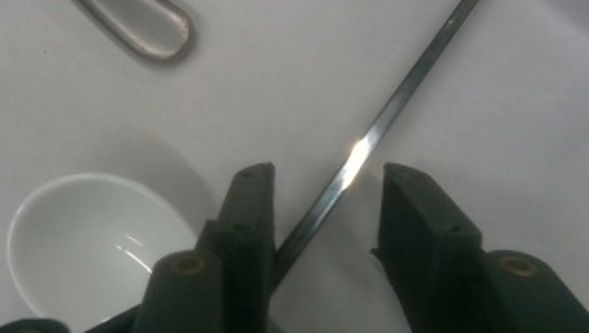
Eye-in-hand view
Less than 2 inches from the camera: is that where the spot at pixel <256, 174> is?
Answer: no
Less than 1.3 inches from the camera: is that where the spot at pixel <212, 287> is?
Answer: no
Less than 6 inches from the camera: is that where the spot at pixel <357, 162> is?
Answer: yes
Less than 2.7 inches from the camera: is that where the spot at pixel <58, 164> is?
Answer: no
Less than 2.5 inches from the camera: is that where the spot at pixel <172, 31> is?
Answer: no
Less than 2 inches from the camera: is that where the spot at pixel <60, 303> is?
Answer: no
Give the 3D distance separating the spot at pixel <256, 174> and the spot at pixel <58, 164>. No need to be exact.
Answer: 3 inches
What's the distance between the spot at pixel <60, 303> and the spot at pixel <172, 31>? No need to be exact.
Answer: 3 inches
